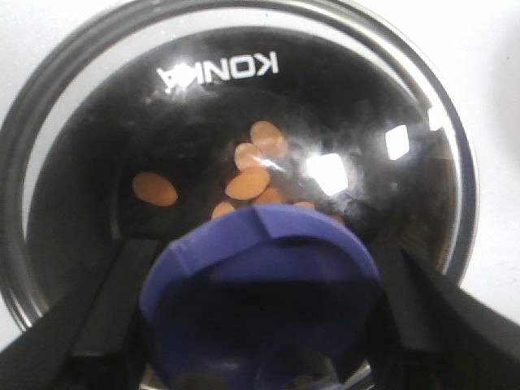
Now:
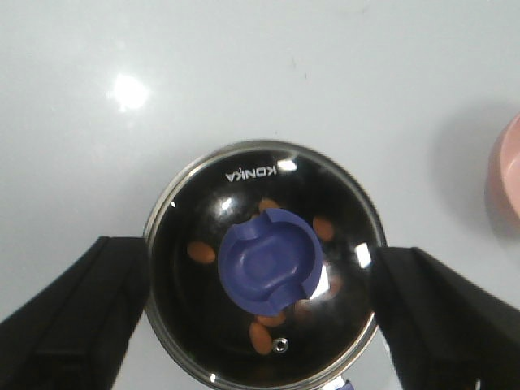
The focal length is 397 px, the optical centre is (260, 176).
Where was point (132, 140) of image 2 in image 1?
[18, 12]
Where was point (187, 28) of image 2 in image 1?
out of view
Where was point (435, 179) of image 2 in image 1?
[497, 103]
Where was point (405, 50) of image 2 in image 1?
out of view
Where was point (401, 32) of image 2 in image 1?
out of view
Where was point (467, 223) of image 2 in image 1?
out of view
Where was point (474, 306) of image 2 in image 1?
on the gripper
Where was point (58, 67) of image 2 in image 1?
out of view
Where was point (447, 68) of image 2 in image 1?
out of view
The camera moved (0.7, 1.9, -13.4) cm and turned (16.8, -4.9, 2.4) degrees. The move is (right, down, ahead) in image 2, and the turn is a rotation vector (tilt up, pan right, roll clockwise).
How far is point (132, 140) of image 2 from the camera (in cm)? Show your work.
Match in image 1: (18, 12)
Lens distortion: small
With the camera's turn undone = (18, 12) rotated by (-16.8, 4.9, -2.4) degrees = (73, 149)
Shift in x = 73 - 132 = -59 px
Pixels from centre = 73 - 260 = -187 px
Depth = (focal length · move right - pixels from centre · move ahead) / shift = (397 · 0.7 - (-187) · (-13.4)) / (-59) = (277.9 - 2505.8) / (-59) = -2227.9 / (-59) = 37.8 cm
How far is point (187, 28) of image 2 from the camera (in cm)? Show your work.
Match in image 1: out of view, so can't triangulate
Estimated depth ≈ 40.4 cm
